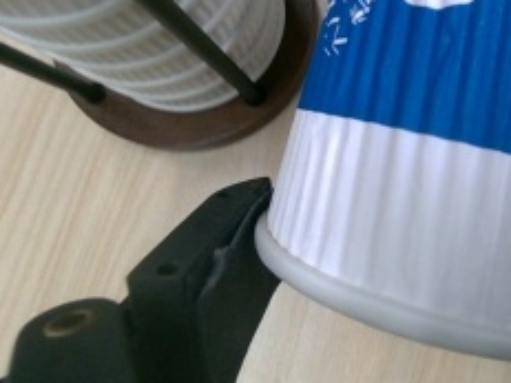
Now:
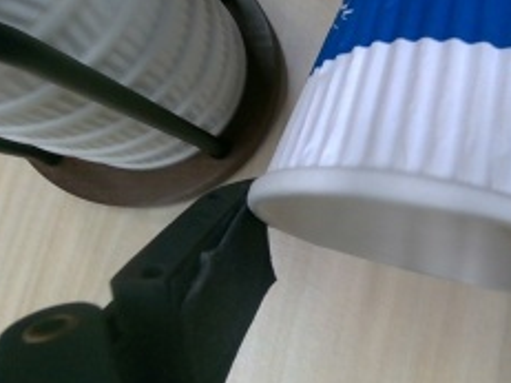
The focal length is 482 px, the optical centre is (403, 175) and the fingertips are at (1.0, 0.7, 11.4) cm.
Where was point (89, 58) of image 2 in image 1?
out of view
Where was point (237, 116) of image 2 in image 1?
[274, 65]
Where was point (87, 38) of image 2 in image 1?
out of view
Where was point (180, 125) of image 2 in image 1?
[224, 63]
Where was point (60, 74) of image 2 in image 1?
out of view
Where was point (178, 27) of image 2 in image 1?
out of view
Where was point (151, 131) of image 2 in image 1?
[196, 67]
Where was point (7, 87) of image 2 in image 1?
out of view
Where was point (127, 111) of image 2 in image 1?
[180, 40]
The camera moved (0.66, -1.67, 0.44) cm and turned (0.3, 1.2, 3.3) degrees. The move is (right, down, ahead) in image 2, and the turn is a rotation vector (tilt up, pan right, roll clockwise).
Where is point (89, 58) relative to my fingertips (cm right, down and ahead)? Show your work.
Same point in image 1: out of view, so can't triangulate
Depth by eye ≈ 10.8 cm
Right of the camera = (x − centre x) × depth / focal length = (89 − 403) × 10.8 / 482 = -7.0 cm
Down from the camera = (y − centre y) × depth / focal length = (58 − 175) × 10.8 / 482 = -2.6 cm
From the fingertips = (right, down, depth) − fingertips = (-7.0, -2.6, 10.8) − (1.0, 0.7, 11.4) = (-8.0, -3.3, -0.6) cm
Between the fingers? no
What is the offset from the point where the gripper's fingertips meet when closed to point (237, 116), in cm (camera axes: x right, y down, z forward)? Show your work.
Same point in image 1: (274, 65)
Lens distortion: small
With the camera's turn undone = (274, 65) rotated by (-0.3, -1.2, -3.3) degrees = (257, 75)
Disparity in y = 75 − 116 = -41 px
Pixels from centre = 75 − 175 = -100 px
Depth = (focal length × move down − pixels from centre × move ahead) / disparity = (482 × (-1.67) − (-100) × 0.44) / (-41) = (-804.94 − (-44)) / (-41) = -760.94 / (-41) = 18.6 cm
Right of the camera = (x − centre x) × depth / focal length = (237 − 403) × 18.6 / 482 = -6.4 cm
Down from the camera = (y − centre y) × depth / focal length = (116 − 175) × 18.6 / 482 = -2.3 cm
From the fingertips = (right, down, depth) − fingertips = (-6.4, -2.3, 18.6) − (1.0, 0.7, 11.4) = (-7.4, -3.0, 7.2) cm
Between the fingers? no
